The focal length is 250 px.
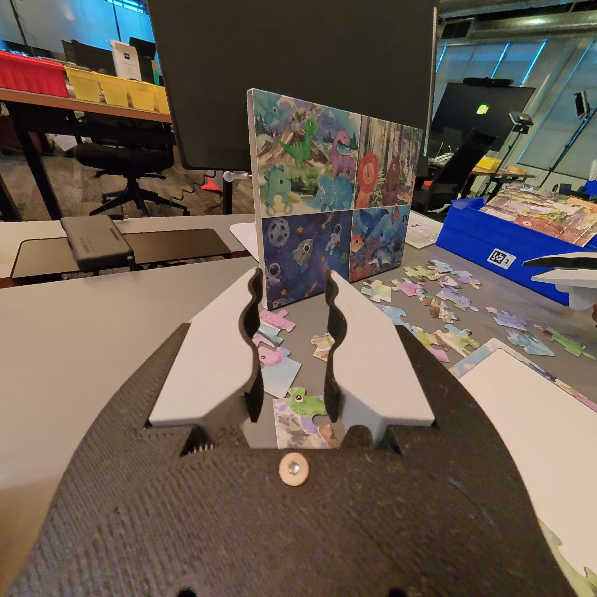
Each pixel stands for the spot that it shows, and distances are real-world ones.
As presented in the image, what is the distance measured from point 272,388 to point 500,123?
20.296 feet

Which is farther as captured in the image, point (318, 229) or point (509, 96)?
point (509, 96)

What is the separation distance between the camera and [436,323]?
353 mm

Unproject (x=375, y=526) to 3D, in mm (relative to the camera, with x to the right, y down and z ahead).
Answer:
(13, 39, 43)

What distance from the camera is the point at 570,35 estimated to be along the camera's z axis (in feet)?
13.072

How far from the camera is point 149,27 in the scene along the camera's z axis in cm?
392.5

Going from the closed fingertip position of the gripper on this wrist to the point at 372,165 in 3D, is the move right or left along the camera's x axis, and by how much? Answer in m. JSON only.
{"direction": "right", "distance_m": 0.102}

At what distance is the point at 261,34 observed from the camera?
0.821 feet

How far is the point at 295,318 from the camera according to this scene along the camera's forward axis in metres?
0.310

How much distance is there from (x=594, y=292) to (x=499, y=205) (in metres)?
0.417

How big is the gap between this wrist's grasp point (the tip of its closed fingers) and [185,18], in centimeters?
25.0

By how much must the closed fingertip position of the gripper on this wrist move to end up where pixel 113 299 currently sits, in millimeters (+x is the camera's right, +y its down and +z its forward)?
(-207, 16, 127)

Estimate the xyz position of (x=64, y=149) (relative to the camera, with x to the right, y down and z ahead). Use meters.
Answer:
(-2.658, -1.695, 2.841)

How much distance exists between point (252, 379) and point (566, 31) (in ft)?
23.283

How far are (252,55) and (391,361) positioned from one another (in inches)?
12.56

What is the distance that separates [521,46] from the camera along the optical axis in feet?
14.968

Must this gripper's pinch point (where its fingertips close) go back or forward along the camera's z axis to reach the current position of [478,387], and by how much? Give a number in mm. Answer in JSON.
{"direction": "forward", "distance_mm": 118}

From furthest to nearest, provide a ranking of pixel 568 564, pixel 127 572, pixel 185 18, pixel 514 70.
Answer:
1. pixel 514 70
2. pixel 185 18
3. pixel 568 564
4. pixel 127 572

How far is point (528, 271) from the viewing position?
1.622ft

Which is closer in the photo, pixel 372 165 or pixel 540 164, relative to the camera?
pixel 372 165

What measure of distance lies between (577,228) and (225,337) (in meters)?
0.818

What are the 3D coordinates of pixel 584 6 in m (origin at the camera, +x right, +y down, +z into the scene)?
(4.137, -4.232, 3.628)

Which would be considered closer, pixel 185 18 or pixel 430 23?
pixel 185 18

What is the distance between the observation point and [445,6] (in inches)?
167.89

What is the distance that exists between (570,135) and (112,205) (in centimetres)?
700.3

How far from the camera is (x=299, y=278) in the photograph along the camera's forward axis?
0.324 meters

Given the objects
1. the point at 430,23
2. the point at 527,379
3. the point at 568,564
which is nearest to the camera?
the point at 568,564
